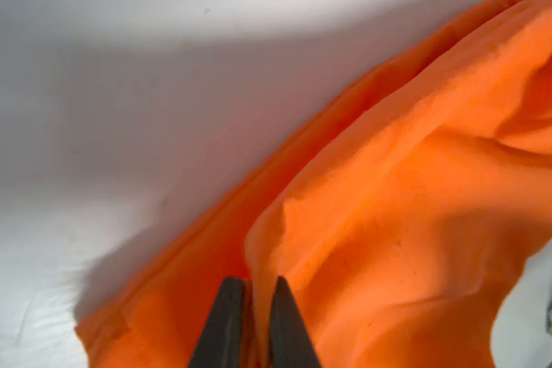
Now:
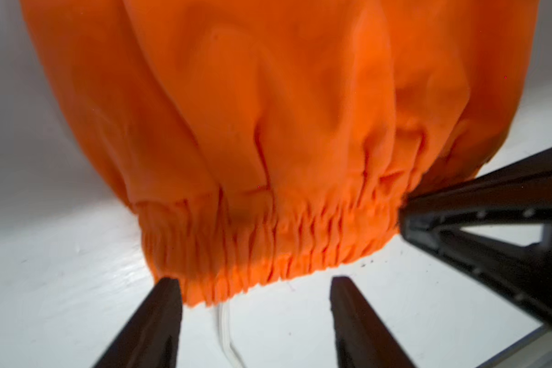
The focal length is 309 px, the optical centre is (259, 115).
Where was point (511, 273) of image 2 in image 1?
moved
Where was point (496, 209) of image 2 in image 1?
moved
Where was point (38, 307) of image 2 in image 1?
out of view
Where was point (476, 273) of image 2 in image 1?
moved
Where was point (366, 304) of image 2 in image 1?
on the gripper
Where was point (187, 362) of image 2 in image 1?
out of view
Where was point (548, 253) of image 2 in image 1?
moved
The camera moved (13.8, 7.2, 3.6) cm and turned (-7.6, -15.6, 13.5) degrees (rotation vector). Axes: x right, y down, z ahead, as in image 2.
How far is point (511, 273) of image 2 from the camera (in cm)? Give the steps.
Same point in image 1: it moved, so can't triangulate
Estimated depth ≈ 12.2 cm
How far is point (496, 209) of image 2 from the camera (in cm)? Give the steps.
Same point in image 1: it moved, so can't triangulate
Estimated depth ≈ 12.5 cm
